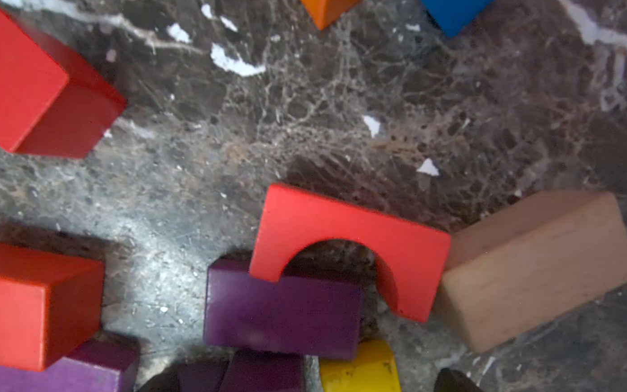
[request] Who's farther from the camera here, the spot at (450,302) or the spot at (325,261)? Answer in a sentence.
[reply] I'd go with the spot at (325,261).
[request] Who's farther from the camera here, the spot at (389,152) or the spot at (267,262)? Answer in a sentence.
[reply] I'd go with the spot at (389,152).
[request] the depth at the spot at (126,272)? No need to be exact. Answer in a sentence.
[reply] It's 0.12 m away.
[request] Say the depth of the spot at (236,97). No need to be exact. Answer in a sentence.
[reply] That's 0.12 m.
